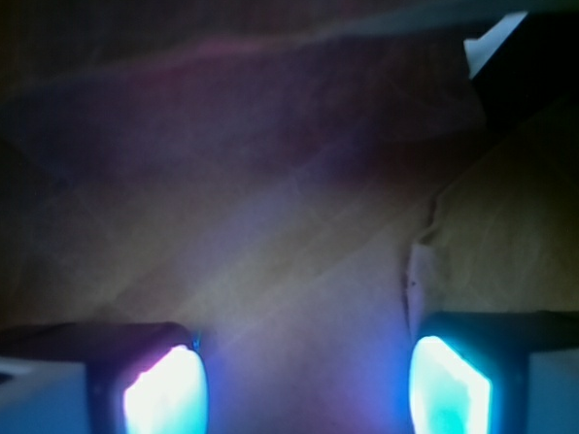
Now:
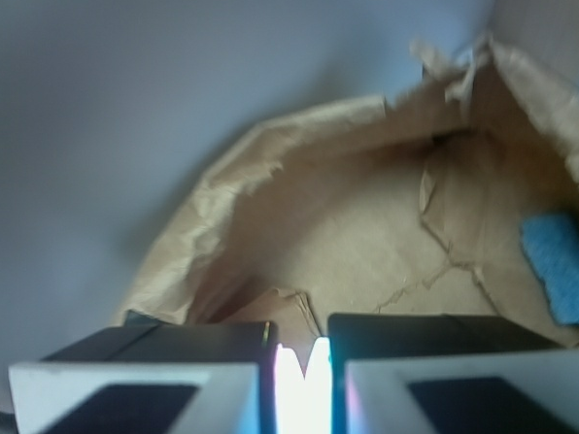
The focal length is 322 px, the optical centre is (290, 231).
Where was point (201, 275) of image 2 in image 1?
moved
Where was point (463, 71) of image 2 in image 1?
moved
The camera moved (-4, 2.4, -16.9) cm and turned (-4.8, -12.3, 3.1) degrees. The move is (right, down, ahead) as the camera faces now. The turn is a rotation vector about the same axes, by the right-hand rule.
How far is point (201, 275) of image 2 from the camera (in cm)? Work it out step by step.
Match in image 1: it moved, so can't triangulate
Depth: about 14.9 cm
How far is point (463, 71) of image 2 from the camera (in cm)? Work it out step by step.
Match in image 1: it moved, so can't triangulate
Depth: about 11.7 cm
